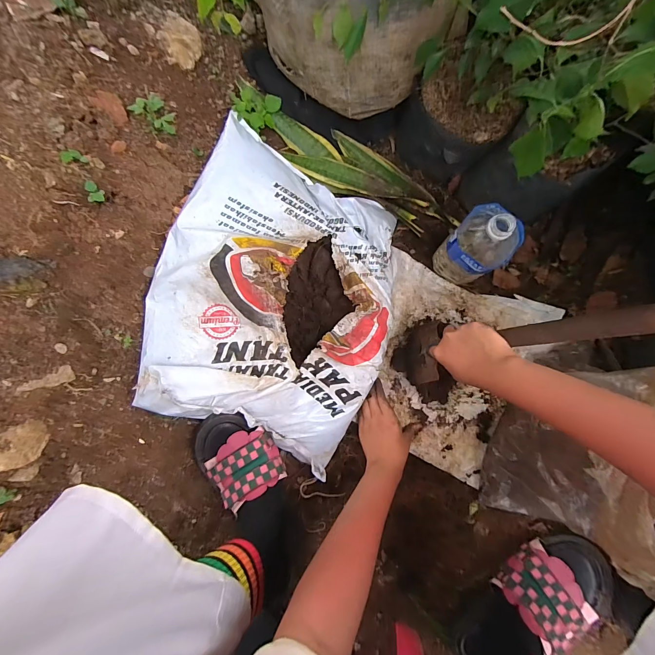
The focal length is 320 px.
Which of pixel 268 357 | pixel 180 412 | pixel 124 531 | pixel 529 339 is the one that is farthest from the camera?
pixel 268 357

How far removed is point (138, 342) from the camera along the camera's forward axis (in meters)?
0.49

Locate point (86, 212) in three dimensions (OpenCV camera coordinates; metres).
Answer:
(-0.327, -0.156, 0.440)

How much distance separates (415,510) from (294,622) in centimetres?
28.2

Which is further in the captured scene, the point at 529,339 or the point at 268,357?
the point at 268,357

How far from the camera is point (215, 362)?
1.619 feet

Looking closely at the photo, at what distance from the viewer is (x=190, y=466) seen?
548 millimetres

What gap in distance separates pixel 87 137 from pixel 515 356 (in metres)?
0.63

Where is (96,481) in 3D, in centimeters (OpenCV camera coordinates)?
(-35.7, 23.8, 50.1)

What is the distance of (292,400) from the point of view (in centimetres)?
51.7

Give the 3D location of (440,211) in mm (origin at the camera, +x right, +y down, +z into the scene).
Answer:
(213, -218, 608)

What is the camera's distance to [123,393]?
499 millimetres

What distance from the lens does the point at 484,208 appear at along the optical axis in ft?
1.52

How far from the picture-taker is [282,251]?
0.48 metres

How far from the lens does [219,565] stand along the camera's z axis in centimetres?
36.2

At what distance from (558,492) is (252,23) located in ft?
3.00

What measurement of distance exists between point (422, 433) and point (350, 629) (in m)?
0.32

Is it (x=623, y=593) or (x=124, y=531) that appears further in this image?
(x=623, y=593)

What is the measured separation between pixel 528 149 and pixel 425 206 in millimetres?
288

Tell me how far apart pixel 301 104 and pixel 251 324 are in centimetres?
40.8

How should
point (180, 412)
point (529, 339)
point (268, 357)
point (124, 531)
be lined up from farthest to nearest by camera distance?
1. point (268, 357)
2. point (180, 412)
3. point (529, 339)
4. point (124, 531)

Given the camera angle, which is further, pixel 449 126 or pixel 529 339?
pixel 449 126

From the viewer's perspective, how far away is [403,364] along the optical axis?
583 millimetres
